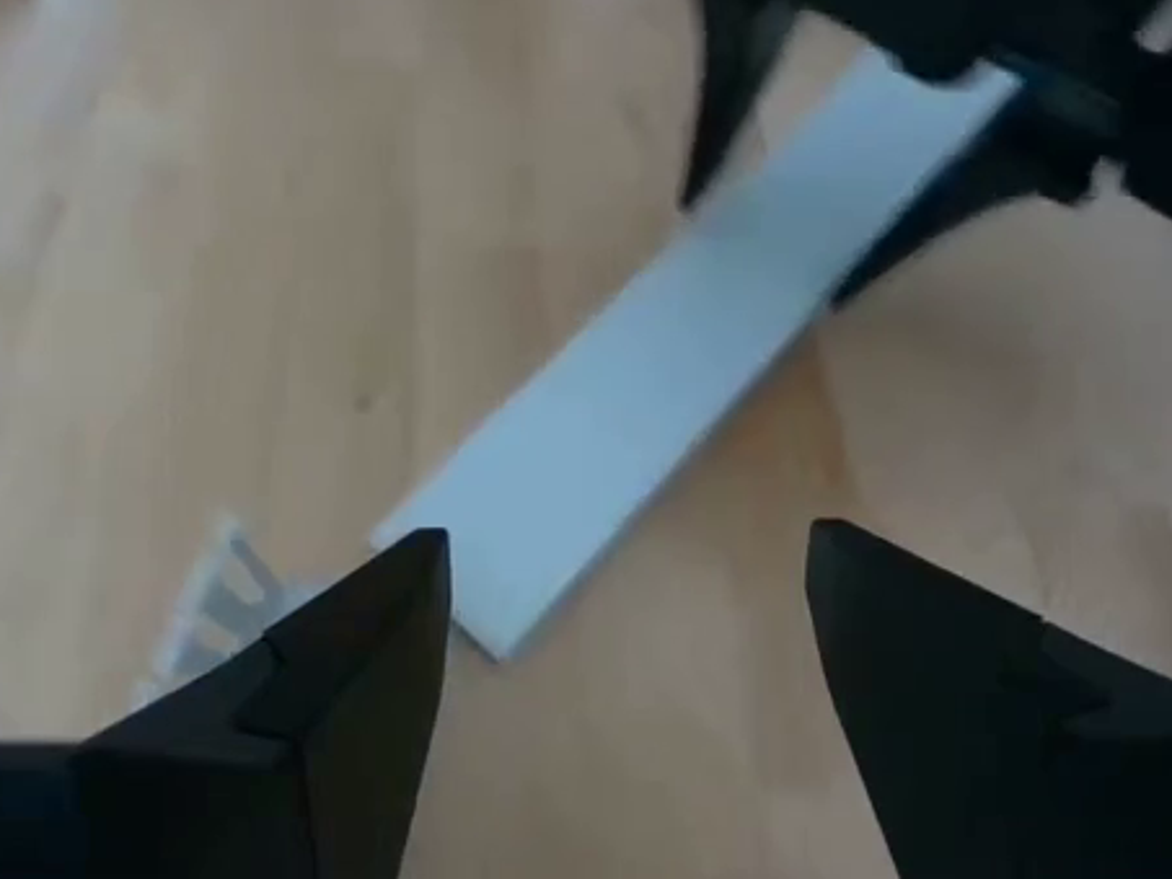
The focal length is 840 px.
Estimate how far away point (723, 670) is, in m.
0.22
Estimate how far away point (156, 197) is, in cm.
30.3
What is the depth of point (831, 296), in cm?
27.2
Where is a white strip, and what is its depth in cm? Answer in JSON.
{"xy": [573, 453], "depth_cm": 24.3}
